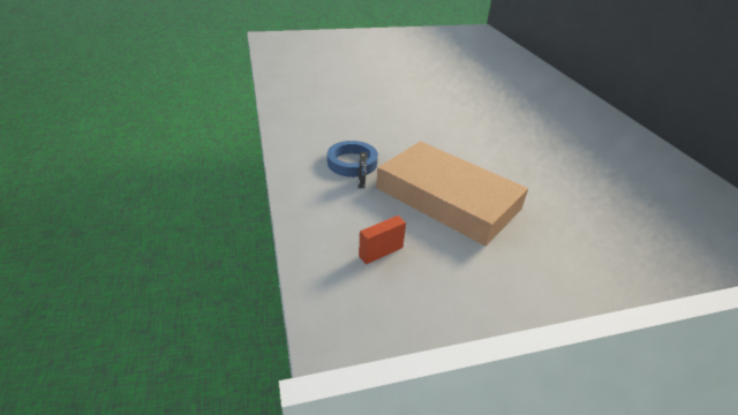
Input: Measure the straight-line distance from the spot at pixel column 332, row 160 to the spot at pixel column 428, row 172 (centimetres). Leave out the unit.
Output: 19.8
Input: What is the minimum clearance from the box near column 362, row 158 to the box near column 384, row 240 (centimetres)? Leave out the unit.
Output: 15.5
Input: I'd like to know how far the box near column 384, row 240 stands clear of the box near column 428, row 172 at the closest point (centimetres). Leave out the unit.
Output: 9.3
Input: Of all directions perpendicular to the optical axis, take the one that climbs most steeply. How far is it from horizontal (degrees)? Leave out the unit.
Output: 52
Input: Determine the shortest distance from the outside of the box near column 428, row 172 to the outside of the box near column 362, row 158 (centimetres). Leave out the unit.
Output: 2.2
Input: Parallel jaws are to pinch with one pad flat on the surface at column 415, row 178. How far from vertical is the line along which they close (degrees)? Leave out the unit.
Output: 1
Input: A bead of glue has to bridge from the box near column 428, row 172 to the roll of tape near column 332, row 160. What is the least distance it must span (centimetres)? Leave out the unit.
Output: 4.2
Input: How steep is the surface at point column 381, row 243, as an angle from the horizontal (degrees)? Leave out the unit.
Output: 90
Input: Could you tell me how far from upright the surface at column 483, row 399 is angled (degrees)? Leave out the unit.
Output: 0
